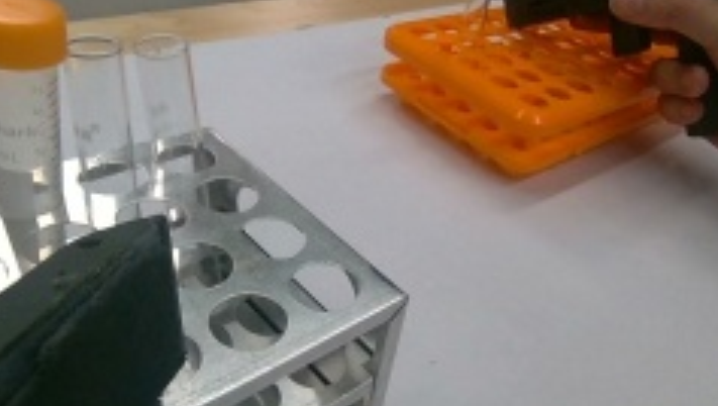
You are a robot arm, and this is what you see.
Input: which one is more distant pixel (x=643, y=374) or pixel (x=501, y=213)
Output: pixel (x=501, y=213)
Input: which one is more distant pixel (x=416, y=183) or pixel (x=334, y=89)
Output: pixel (x=334, y=89)
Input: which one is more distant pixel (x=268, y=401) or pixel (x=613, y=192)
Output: pixel (x=613, y=192)
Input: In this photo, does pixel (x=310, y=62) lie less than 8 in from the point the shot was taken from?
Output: Nope
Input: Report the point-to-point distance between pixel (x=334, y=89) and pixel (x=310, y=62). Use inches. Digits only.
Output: 1.6
